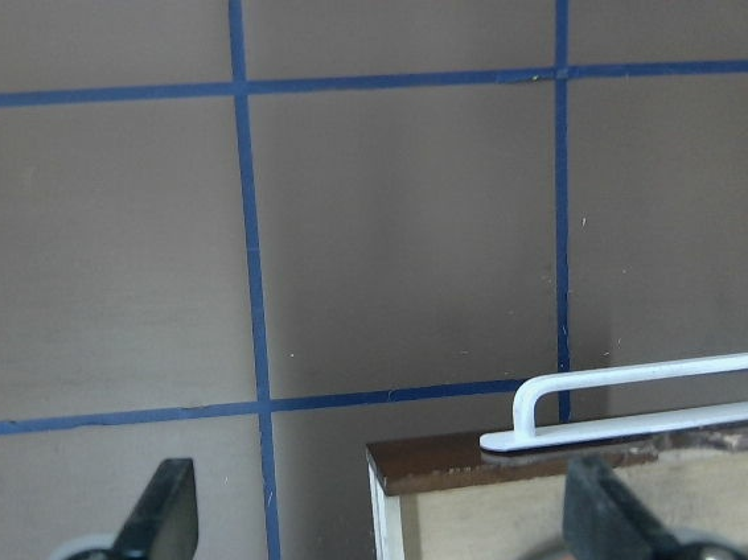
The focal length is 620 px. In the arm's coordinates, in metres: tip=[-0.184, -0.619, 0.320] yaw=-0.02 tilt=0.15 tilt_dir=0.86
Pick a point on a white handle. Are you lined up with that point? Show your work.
White handle: pixel (523, 436)
Spot straight below the gripper: (322, 327)
Error right in the image ≈ 0.101 m
Error up in the image ≈ -0.043 m
Image right, in the arm's axes = (cos(yaw), sin(yaw)) = (cos(-0.02), sin(-0.02)) = (1.000, -0.020)
Image up, in the arm's axes = (-sin(yaw), cos(yaw)) = (0.020, 1.000)
Move = error right × image right + error up × image up = 0.101 × (1.000, -0.020) + (-0.043) × (0.020, 1.000) = (0.100, -0.045) m
New position = tip + move = (-0.184, -0.619) + (0.100, -0.045) = (-0.084, -0.664) m
Distance to move = √(0.100² + (-0.045)²) = 0.110 m
Lined up (within 0.02 m)? 0.110 ≥ 0.02, so no
